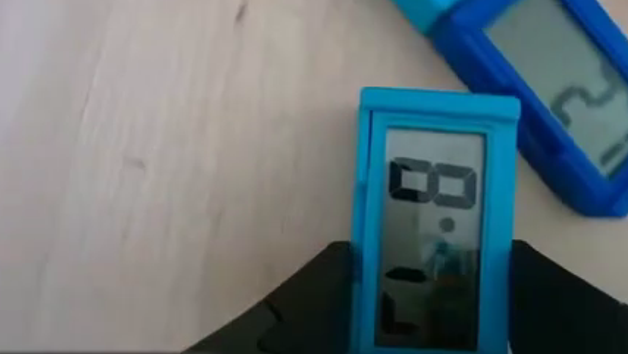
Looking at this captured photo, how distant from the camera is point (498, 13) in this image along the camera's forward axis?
10.2cm

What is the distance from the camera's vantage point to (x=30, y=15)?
10.7 centimetres

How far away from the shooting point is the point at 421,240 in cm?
9.4

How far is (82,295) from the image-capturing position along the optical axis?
10.4cm

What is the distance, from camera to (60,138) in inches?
4.17

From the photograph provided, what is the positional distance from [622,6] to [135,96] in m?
0.125

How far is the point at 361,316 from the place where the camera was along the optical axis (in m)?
0.092

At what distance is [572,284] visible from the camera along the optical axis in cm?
7.6

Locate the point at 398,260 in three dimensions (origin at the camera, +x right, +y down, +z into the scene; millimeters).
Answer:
(17, 17, 94)

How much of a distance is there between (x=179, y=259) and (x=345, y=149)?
0.043 metres

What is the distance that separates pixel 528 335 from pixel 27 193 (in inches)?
3.98

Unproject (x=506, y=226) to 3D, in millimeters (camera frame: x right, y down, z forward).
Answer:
(39, 10, 92)

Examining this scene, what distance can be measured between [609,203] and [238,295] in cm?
8.6

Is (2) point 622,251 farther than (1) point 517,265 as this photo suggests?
Yes

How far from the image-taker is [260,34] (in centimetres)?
11.1

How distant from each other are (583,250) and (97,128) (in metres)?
0.117

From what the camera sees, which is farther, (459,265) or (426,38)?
(426,38)

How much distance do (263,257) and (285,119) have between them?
31mm

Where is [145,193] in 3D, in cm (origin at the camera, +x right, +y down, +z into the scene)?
(-3.5, 0.3, 10.6)

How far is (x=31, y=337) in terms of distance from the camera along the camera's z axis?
0.103m

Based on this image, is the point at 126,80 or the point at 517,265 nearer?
the point at 517,265
